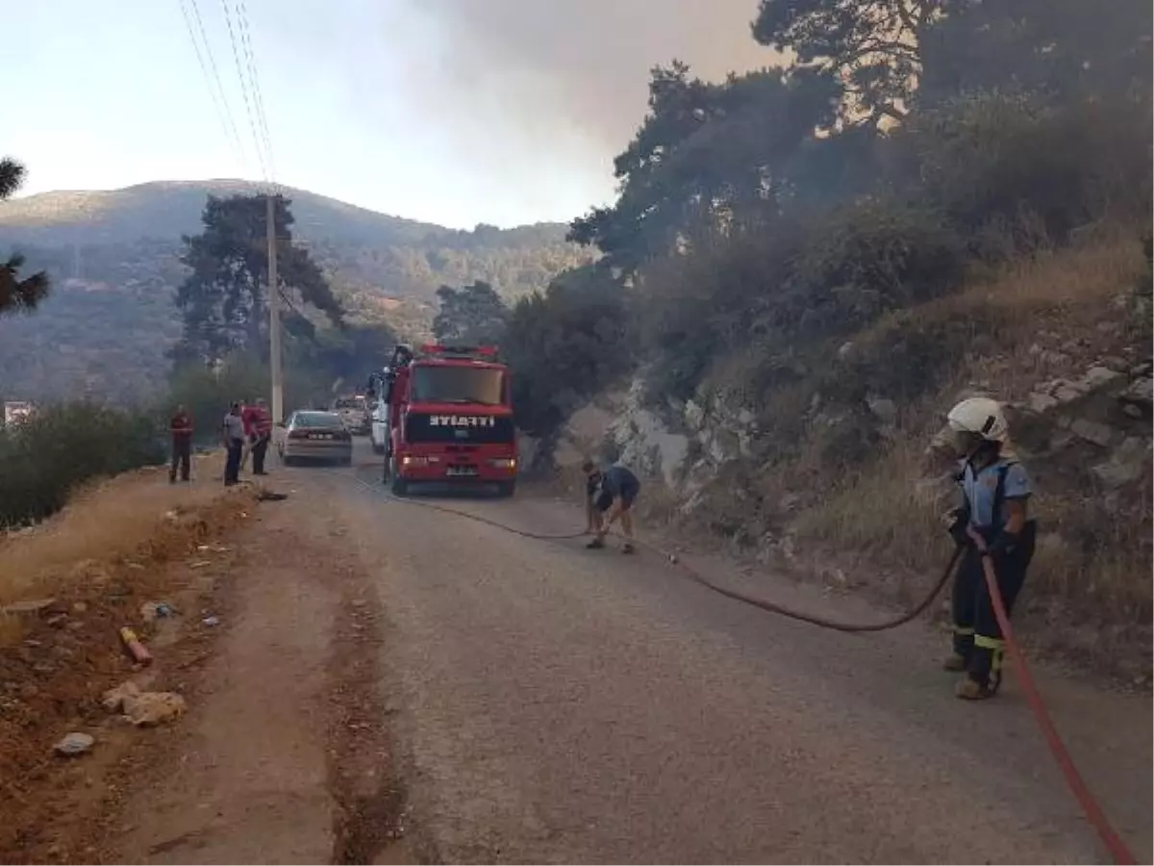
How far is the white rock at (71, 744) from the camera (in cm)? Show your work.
Endpoints: (52, 746), (95, 740)
Real size ≈ 24.4 cm
Size in pixels = √((95 - 52)² + (746 - 740)²) = 43 px
Focal length ≈ 1060 px
Depth = focal length × real size / size in pixels = 1060 × 24.4 / 43 = 601.5 cm
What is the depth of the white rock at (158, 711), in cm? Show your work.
Endpoints: (122, 708), (185, 708)
Real size ≈ 39.2 cm
Size in pixels = 185 - 122 = 63 px
Depth = focal length × real size / size in pixels = 1060 × 39.2 / 63 = 659.6 cm
